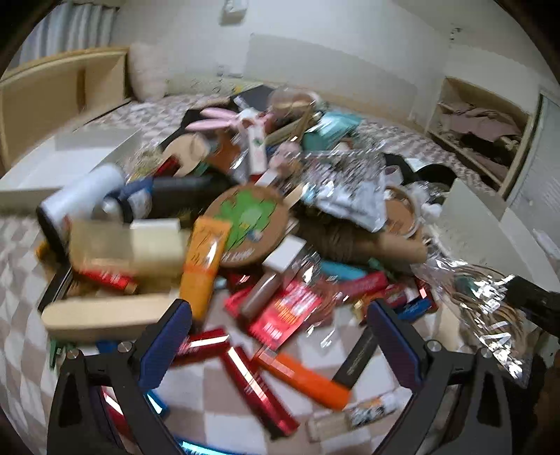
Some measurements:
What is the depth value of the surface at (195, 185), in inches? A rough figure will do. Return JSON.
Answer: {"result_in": 9}
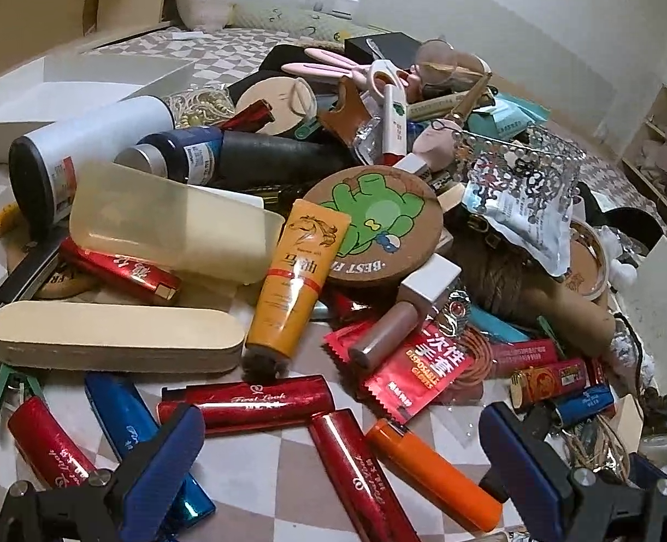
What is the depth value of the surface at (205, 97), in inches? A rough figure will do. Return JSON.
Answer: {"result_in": 12}
